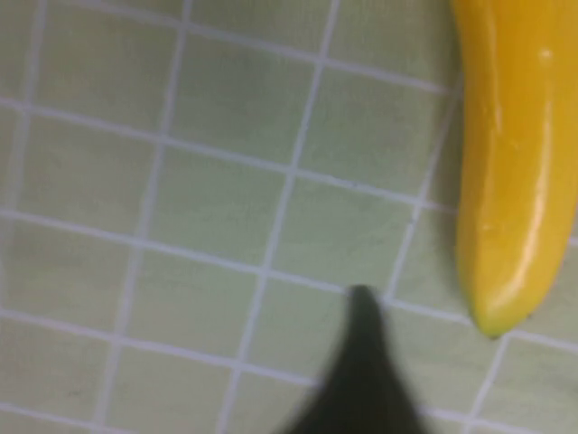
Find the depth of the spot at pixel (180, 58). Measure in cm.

~19.8 centimeters

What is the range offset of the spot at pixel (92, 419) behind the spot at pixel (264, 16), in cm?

~3.2 centimeters

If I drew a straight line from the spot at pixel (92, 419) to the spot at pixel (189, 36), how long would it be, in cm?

~15.8 centimeters

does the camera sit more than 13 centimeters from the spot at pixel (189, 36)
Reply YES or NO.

YES

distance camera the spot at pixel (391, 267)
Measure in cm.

~22.3 centimeters

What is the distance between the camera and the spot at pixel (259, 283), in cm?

~22.1 centimeters

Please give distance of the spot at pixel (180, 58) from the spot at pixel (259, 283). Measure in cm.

~9.1 centimeters

